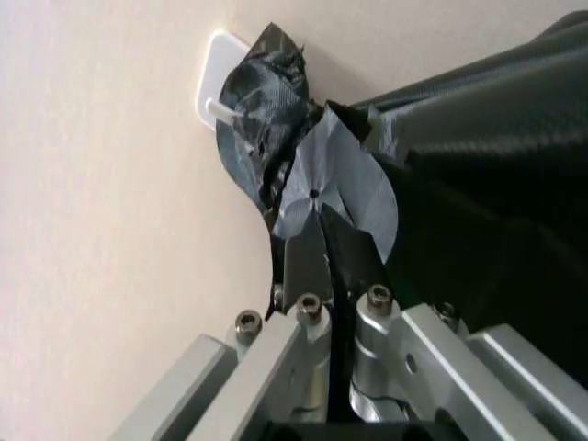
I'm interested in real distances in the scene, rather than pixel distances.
Pixel column 330, row 60 from pixel column 51, row 307, distance?
Answer:
roughly 37.7cm
Say the depth of pixel column 330, row 60.
Answer:
Approximately 18.1cm.
How far into the scene is pixel column 247, row 389, counting from the camera?
Answer:
6.2cm.
Which is nearer in depth, pixel column 206, row 161 or pixel column 68, row 140?
Answer:
It's pixel column 206, row 161.
What depth does the camera see pixel column 179, row 172 at?
Answer:
Close to 23.8cm.
Guess how far pixel column 98, row 205 is from the lens.
Answer:
Somewhere near 27.6cm.
